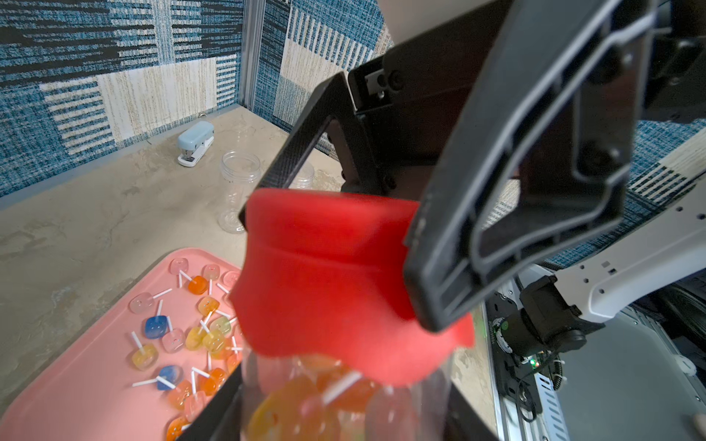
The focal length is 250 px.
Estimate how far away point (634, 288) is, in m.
0.304
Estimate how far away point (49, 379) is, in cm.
22.9
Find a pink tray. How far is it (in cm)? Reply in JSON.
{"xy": [79, 403], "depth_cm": 22.5}
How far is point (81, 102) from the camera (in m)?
0.374
